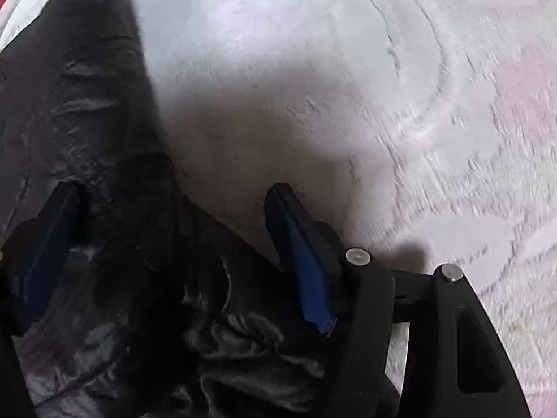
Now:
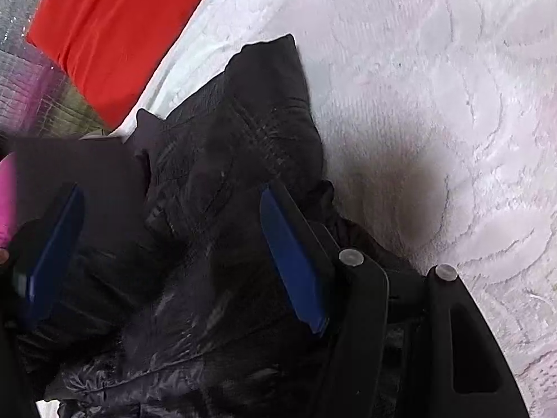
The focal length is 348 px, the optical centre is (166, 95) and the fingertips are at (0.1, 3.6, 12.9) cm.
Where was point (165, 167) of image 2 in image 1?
out of view
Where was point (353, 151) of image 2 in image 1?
[208, 103]
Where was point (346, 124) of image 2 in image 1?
[202, 65]
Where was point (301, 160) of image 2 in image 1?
[128, 115]
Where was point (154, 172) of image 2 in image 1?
out of view
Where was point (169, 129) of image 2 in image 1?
[2, 67]
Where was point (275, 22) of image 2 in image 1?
out of view
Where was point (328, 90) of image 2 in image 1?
[183, 19]
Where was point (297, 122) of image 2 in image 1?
[122, 67]
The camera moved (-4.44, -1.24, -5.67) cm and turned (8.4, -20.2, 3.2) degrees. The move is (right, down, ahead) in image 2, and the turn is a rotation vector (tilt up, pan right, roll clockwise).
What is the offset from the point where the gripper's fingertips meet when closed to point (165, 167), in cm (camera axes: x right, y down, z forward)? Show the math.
Same point in image 1: out of view, so can't triangulate
Estimated depth ≈ 36.3 cm
Right of the camera = (x - centre x) × depth / focal length = (165 - 166) × 36.3 / 348 = -0.1 cm
Down from the camera = (y - centre y) × depth / focal length = (167 - 95) × 36.3 / 348 = 7.5 cm
Offset = (right, down, depth) - fingertips = (-0.1, 7.5, 36.3) - (0.1, 3.6, 12.9) = (-0.2, 3.9, 23.4) cm
If I closed now, would that point be between the fingertips? no
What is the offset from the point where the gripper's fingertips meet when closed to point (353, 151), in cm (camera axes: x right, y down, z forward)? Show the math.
Same point in image 1: (208, 103)
Lens distortion: too large to triangulate
Estimated depth ≈ 19.3 cm
Right of the camera ≈ 11.7 cm
Down from the camera ≈ 3.5 cm
Offset = (right, down, depth) - fingertips = (11.7, 3.5, 19.3) - (0.1, 3.6, 12.9) = (11.6, -0.1, 6.4) cm
If I closed now, would that point be between the fingertips? no
